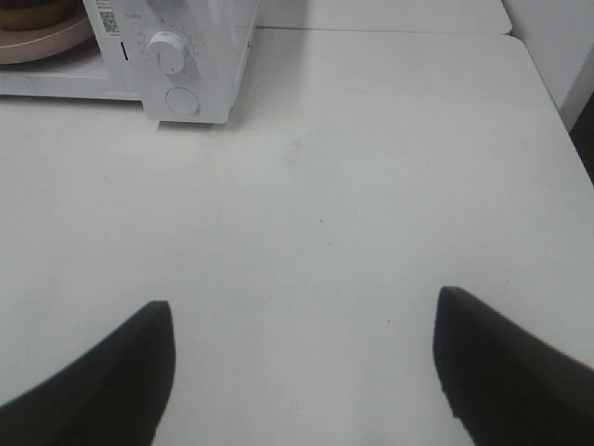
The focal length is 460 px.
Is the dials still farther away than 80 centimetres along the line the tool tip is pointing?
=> No
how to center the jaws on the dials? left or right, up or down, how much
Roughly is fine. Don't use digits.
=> Eleven centimetres to the left, five centimetres up
